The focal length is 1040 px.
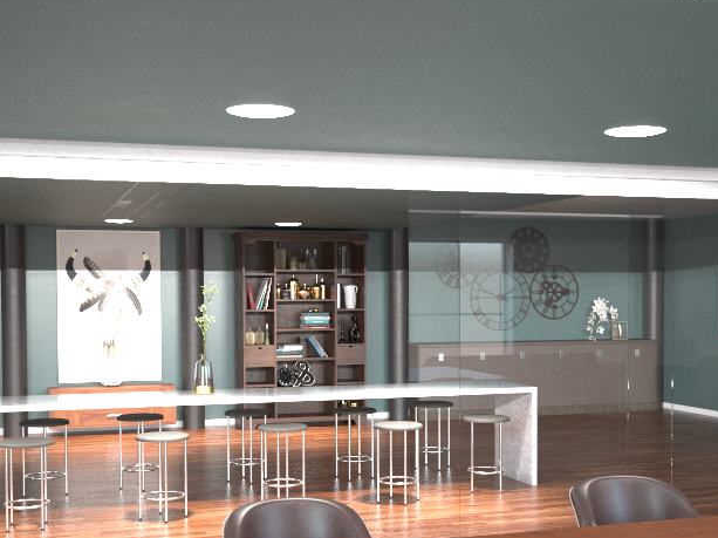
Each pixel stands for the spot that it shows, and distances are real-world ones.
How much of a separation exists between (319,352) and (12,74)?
7.61m

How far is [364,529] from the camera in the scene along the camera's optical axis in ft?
9.59

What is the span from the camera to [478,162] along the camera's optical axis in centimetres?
523

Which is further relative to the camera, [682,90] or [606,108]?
[606,108]

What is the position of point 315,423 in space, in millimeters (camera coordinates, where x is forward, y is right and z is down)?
(10839, -454, 1624)

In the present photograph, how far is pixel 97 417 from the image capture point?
10039 millimetres

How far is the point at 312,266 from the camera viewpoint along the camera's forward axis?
10786mm

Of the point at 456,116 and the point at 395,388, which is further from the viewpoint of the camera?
the point at 395,388

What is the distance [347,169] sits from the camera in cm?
510

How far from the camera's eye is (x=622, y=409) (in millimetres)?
5563

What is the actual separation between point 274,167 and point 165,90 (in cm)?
152

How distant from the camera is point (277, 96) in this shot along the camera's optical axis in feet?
11.8

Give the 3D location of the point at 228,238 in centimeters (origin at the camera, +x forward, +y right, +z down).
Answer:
(1084, -135, -31)

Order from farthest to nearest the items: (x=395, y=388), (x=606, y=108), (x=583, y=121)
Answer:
1. (x=395, y=388)
2. (x=583, y=121)
3. (x=606, y=108)

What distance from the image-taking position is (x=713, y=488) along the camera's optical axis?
573 cm

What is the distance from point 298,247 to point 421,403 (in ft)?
19.4

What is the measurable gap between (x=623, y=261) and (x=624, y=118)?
1.67m

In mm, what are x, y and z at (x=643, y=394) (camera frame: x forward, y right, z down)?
(5605, 1551, 682)

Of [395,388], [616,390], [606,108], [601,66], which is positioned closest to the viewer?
[601,66]

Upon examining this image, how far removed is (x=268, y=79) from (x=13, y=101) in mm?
993

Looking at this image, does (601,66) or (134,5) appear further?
(601,66)

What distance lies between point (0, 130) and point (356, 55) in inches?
78.1

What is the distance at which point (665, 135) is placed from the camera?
447 cm
